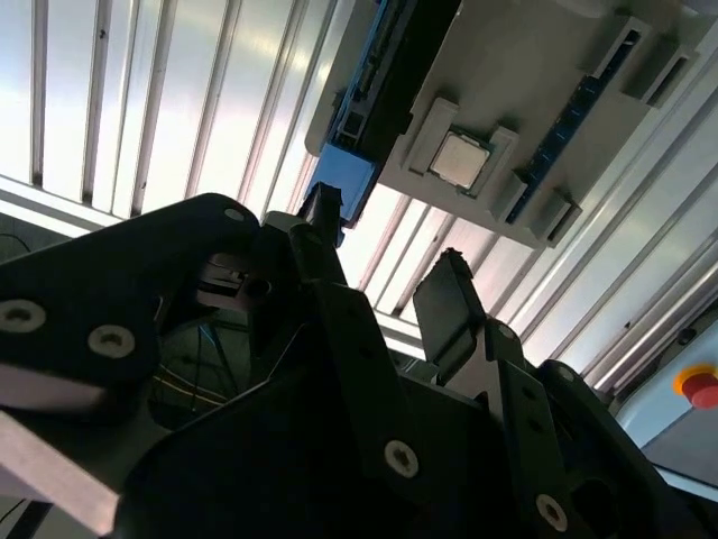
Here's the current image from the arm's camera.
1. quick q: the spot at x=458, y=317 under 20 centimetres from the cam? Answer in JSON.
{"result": true}
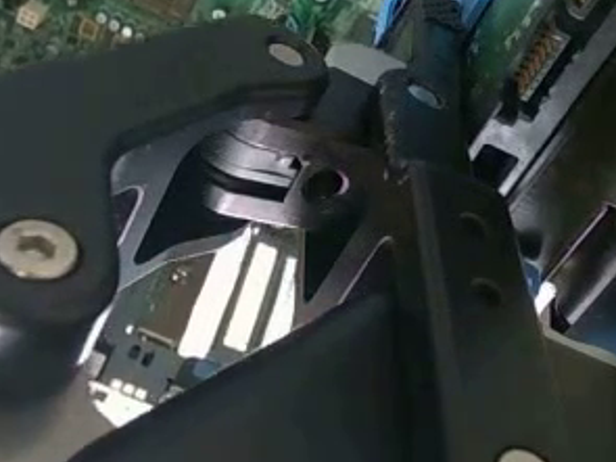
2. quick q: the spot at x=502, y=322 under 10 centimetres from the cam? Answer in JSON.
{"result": true}
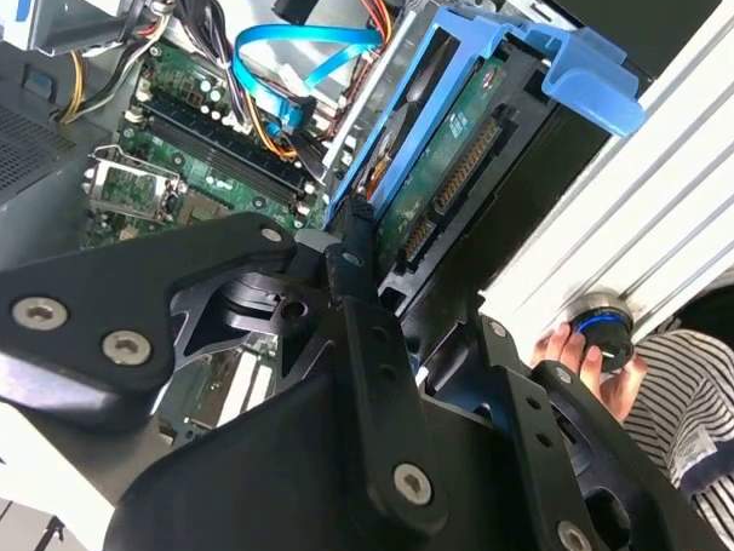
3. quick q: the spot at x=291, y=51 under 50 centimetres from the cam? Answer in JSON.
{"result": true}
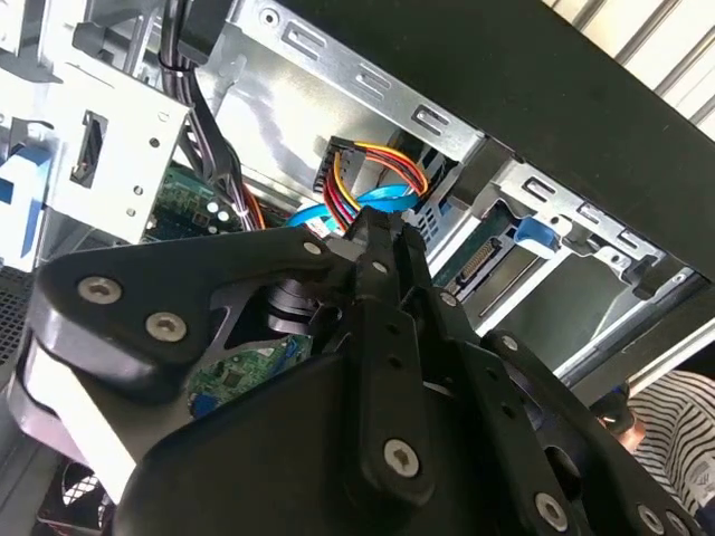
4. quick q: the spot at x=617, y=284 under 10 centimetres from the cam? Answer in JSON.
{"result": false}
